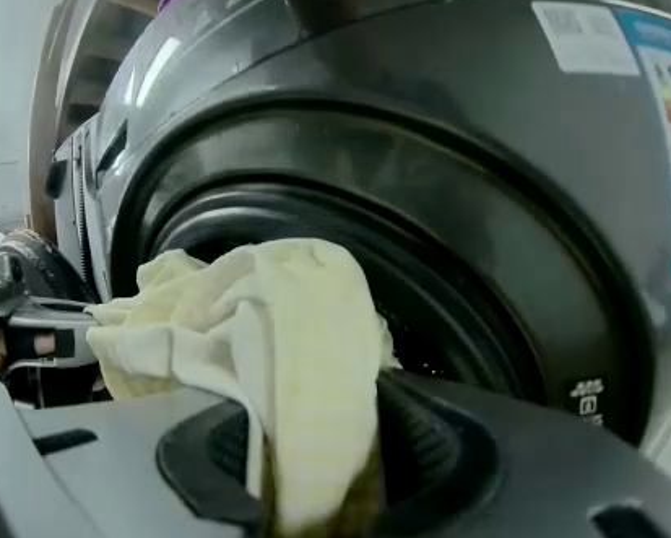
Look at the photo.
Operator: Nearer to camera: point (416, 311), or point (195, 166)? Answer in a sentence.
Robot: The nearer one is point (416, 311).
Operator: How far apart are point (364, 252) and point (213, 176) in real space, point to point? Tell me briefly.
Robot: About 98 millimetres.
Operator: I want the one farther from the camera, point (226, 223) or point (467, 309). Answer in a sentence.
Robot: Point (226, 223) is further away.
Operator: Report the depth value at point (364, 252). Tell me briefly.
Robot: Approximately 111 millimetres.
